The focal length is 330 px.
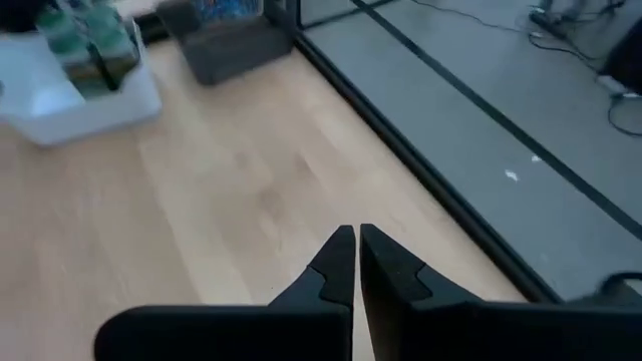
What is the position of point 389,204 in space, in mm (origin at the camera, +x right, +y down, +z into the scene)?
(87, 29, 408)

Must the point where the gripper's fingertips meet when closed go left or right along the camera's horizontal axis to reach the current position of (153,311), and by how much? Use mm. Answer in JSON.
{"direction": "left", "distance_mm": 29}

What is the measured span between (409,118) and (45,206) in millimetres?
1504

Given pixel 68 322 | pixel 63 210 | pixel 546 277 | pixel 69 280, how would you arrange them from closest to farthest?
1. pixel 68 322
2. pixel 69 280
3. pixel 63 210
4. pixel 546 277

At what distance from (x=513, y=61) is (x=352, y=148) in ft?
6.30

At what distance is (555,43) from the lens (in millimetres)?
1974

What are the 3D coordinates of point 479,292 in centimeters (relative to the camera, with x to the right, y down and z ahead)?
(17.4, 12.2, 35.1)

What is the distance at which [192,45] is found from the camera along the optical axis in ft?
1.51

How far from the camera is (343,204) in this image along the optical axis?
1.337ft

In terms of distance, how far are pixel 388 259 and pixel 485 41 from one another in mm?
2338

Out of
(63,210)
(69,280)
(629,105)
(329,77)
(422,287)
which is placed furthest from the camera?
(629,105)

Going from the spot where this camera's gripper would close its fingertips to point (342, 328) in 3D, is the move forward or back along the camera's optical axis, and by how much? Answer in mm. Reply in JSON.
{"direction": "back", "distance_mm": 74}

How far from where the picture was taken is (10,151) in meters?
0.44

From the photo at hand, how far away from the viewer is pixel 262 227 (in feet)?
1.27

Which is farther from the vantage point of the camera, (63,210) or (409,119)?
(409,119)

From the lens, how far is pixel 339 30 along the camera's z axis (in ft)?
6.69

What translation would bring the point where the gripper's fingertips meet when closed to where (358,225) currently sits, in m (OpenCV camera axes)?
(0.035, 0.035, 0.283)

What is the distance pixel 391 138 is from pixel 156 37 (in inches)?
17.95

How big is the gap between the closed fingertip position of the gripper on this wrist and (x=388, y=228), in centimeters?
29.3

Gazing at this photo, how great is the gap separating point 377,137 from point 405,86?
4.671 feet

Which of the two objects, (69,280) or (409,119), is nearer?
(69,280)

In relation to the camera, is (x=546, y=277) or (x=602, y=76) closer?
(x=546, y=277)

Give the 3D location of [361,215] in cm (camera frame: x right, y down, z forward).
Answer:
(5.0, 4.2, 39.9)

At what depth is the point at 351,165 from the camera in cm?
43.9

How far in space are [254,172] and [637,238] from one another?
5.422ft

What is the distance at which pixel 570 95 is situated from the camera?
1.74m

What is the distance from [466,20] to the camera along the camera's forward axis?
6.927 feet
